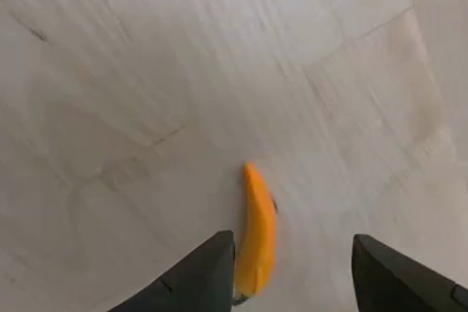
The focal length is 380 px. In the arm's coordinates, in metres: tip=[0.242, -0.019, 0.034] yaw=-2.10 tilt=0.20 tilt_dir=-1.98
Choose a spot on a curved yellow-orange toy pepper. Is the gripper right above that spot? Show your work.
Curved yellow-orange toy pepper: pixel (255, 261)
Where the gripper would land: (269, 198)
Error right in the image ≈ -0.005 m
Error up in the image ≈ -0.026 m
Image right, in the arm's axes = (cos(yaw), sin(yaw)) = (cos(-2.10), sin(-2.10)) = (-0.505, -0.863)
Image up, in the arm's axes = (-sin(yaw), cos(yaw)) = (0.863, -0.505)
Move = error right · image right + error up · image up = -0.005 · (-0.505, -0.863) + (-0.026) · (0.863, -0.505) = (-0.020, 0.017) m
Target = tip + move = (0.242, -0.019) + (-0.020, 0.017) = (0.222, -0.002) m
Length of the move = √((-0.020)² + 0.017²) = 0.026 m
Lined up (within 0.02 m)? 0.026 ≥ 0.02, so no
